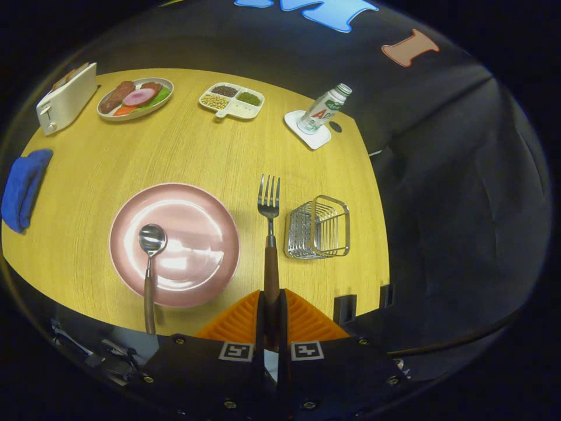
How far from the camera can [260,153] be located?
16.01 inches

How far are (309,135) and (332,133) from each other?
0.14 m

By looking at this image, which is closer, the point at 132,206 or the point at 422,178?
the point at 132,206

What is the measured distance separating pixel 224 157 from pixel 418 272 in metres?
0.90

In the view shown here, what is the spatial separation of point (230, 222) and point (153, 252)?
0.14 meters

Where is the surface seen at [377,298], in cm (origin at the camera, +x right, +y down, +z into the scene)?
(27.1, 27.8, 41.7)

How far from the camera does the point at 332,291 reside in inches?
14.40

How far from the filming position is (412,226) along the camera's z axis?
677 millimetres

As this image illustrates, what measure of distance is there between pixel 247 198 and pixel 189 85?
1.486ft

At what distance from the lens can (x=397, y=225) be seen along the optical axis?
747 millimetres

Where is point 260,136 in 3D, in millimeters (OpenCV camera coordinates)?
(-47, -207, 426)

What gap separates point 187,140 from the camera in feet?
1.08

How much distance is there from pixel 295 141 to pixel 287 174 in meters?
0.13

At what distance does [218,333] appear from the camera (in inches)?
2.86

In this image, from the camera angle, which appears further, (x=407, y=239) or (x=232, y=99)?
(x=407, y=239)

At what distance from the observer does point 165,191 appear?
0.26 meters

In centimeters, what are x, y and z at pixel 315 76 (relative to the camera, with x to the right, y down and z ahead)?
(13.1, -56.1, 50.3)

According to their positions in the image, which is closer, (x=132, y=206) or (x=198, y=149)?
(x=132, y=206)

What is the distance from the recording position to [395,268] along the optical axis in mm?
737

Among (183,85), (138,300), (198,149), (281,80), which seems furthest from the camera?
(281,80)

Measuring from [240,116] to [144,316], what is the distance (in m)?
0.52

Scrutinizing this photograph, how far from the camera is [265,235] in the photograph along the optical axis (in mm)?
345

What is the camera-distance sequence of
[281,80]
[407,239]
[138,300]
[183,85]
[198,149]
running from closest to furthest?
[138,300]
[198,149]
[183,85]
[281,80]
[407,239]
